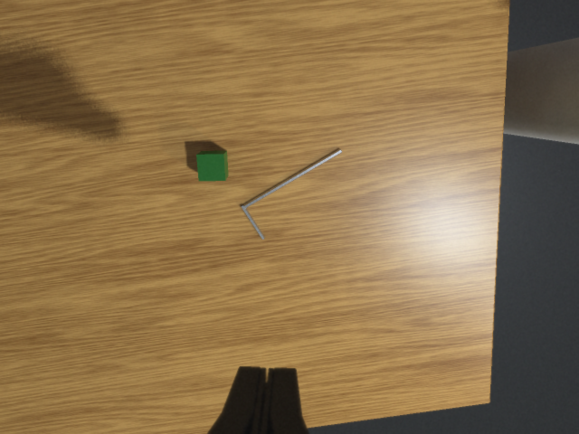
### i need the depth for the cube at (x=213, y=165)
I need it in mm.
246 mm

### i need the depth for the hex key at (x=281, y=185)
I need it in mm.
267 mm

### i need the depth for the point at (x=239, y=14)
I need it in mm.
235 mm

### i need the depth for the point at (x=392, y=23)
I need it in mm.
241 mm

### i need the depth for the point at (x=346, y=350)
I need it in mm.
317 mm

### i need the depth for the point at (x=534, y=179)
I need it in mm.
1086 mm

